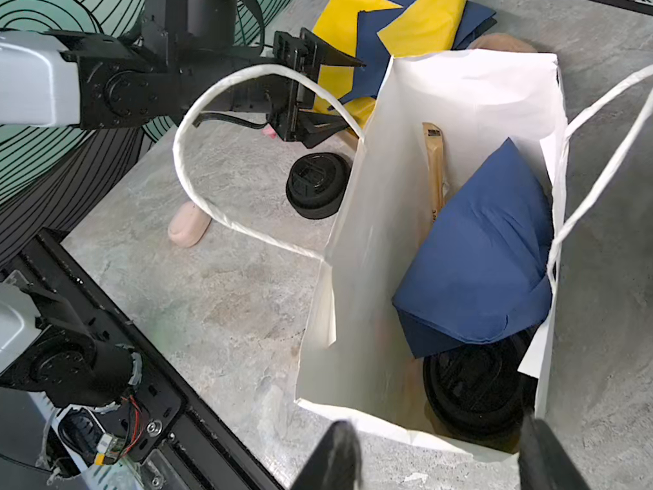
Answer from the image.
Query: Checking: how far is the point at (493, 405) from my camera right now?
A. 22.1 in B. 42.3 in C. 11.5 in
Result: C
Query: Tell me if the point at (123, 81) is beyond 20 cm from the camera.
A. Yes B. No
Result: A
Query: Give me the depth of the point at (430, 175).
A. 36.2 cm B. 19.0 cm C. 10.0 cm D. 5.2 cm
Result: A
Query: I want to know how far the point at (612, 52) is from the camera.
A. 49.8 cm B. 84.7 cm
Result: A
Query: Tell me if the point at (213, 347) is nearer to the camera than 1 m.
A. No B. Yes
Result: B
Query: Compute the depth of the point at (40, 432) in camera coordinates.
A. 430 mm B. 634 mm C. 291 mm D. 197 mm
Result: B
